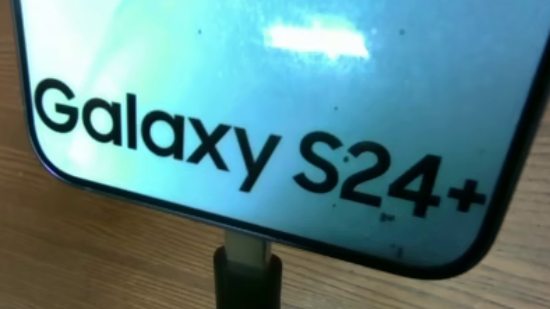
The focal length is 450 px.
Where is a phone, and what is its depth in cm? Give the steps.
Location: (291, 91)
Endpoints: (25, 111), (542, 111)
Span in pixels = 542 - 25 = 517 px
Real span ~ 7.3 cm
Distance = focal length * real span / span in pixels = 450 * 7.3 / 517 = 6.4 cm
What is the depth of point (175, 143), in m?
0.07
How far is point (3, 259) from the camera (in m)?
0.43
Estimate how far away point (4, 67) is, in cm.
48.5
